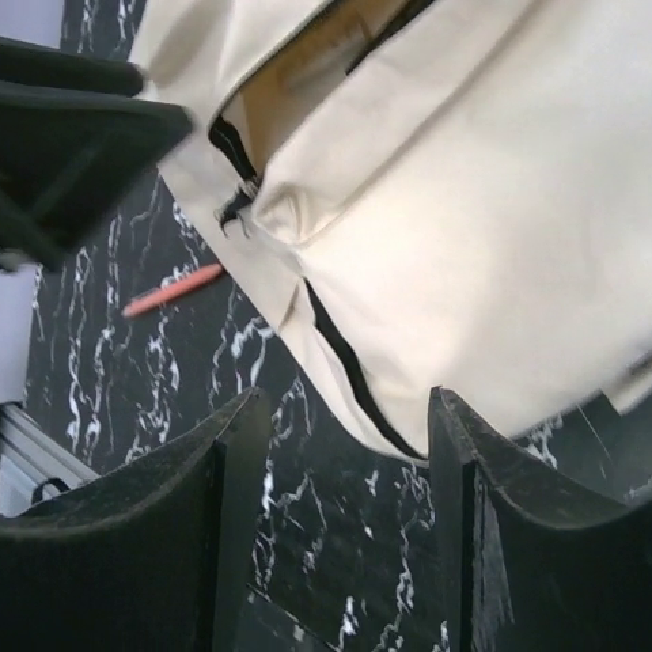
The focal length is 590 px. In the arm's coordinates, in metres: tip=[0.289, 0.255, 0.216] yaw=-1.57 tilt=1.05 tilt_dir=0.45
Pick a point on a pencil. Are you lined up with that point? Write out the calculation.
Pencil: at (174, 290)
Spot straight below the gripper: (529, 378)
Error right in the picture ≈ -0.345 m
Error up in the picture ≈ 0.063 m
Picture right, in the arm's axes = (cos(yaw), sin(yaw)) = (cos(-1.57), sin(-1.57)) = (0.001, -1.000)
Picture up, in the arm's axes = (-sin(yaw), cos(yaw)) = (1.000, 0.001)
Move = error right × picture right + error up × picture up = -0.345 × (0.001, -1.000) + 0.063 × (1.000, 0.001) = (0.063, 0.345) m
New position = tip + move = (0.289, 0.255) + (0.063, 0.345) = (0.352, 0.600) m
Length of the move = √(0.063² + 0.345²) = 0.351 m
Lined up (within 0.02 m)? 0.351 ≥ 0.02, so no
